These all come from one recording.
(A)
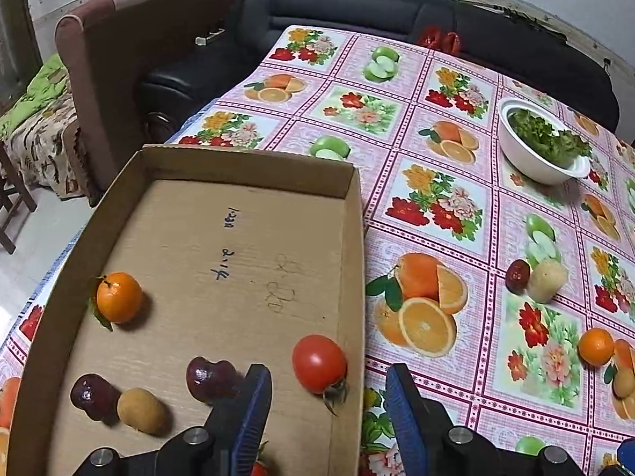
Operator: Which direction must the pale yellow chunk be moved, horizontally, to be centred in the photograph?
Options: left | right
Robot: left
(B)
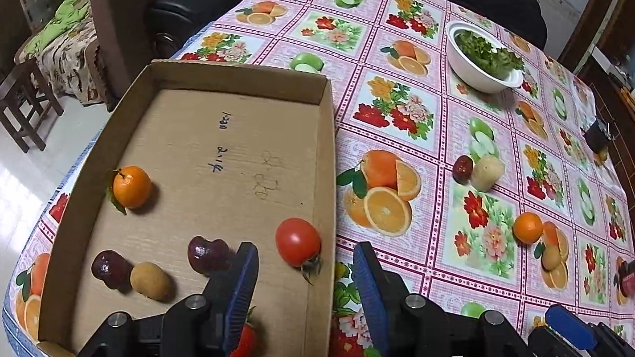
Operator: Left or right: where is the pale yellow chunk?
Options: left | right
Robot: right
